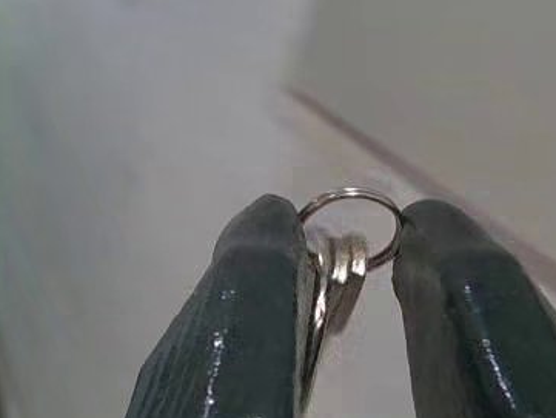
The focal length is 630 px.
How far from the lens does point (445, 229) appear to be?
0.286 ft

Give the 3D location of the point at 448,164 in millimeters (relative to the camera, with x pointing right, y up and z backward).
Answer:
(69, 18, -247)

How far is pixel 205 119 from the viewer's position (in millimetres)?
421

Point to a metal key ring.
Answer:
(350, 225)

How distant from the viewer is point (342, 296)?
0.326ft

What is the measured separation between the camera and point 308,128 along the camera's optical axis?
32.4 centimetres

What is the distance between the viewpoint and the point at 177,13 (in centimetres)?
44.7

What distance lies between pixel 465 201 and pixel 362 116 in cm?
7.0

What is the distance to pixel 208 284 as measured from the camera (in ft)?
0.237

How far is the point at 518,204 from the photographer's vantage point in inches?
8.74

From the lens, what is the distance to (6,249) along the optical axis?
97.2 centimetres

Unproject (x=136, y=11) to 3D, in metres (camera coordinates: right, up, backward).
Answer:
(-0.116, 0.163, -0.511)

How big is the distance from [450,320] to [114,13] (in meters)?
0.542

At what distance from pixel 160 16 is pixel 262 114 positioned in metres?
0.163

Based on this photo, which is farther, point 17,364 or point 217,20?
point 17,364

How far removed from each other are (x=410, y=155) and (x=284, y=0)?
0.127 m

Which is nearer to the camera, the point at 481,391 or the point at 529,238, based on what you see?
the point at 481,391

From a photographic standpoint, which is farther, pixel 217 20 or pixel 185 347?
pixel 217 20
